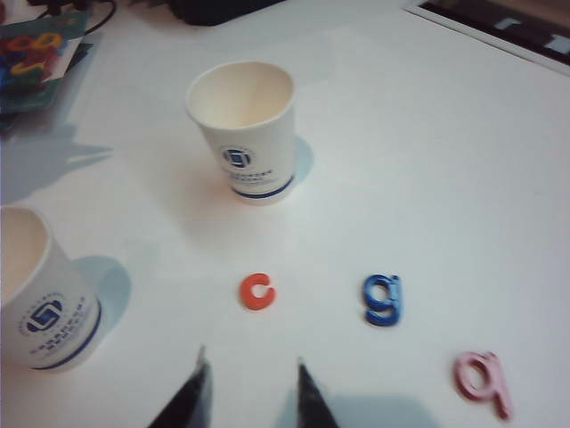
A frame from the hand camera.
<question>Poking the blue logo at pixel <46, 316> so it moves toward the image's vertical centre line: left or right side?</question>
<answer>left</answer>
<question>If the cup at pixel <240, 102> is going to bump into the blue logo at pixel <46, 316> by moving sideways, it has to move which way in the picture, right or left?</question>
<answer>left</answer>
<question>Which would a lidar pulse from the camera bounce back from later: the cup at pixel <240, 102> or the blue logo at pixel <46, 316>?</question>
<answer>the cup</answer>
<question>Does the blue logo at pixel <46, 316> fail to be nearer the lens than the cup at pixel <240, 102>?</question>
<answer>no</answer>
